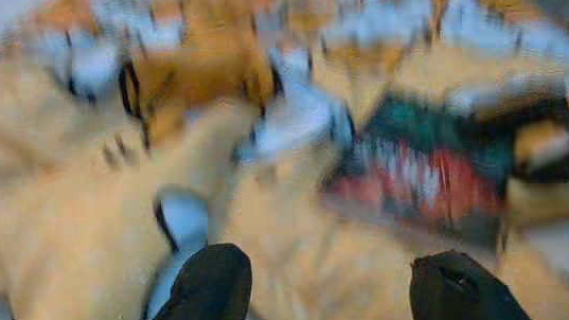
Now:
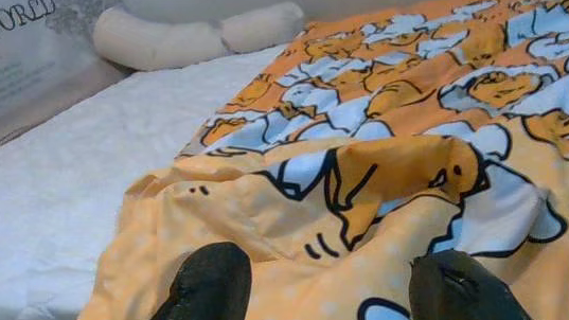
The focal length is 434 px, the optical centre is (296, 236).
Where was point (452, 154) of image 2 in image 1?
[250, 59]
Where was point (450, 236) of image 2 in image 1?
[252, 143]
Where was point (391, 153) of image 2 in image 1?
[190, 55]
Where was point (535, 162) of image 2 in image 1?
[331, 82]
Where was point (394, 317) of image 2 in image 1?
[193, 205]
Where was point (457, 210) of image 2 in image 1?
[258, 116]
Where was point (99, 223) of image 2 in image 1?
out of view
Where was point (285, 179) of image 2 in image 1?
[74, 80]
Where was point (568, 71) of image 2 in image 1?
[362, 12]
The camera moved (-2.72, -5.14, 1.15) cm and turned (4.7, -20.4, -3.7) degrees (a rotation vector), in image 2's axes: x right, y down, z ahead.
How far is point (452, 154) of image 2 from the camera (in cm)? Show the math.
In image 1: (250, 59)
Lens distortion: small
Corrected for the turn = (250, 59) rotated by (-4.7, 20.4, 3.7) degrees = (417, 97)
Parallax in y = 97 - 154 = -57 px
Pixels from centre = 97 - 236 = -139 px
Depth = (focal length * move down - pixels from centre * move ahead) / parallax = (434 * (-5.14) - (-139) * 1.15) / (-57) = (-2230.76 - (-159.85)) / (-57) = -2070.91 / (-57) = 36.3 cm
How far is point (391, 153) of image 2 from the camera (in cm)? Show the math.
In image 1: (190, 55)
Lens distortion: small
Corrected for the turn = (190, 55) rotated by (-4.7, 20.4, 3.7) degrees = (358, 97)
Parallax in y = 97 - 153 = -56 px
Pixels from centre = 97 - 236 = -139 px
Depth = (focal length * move down - pixels from centre * move ahead) / parallax = (434 * (-5.14) - (-139) * 1.15) / (-56) = (-2230.76 - (-159.85)) / (-56) = -2070.91 / (-56) = 37.0 cm
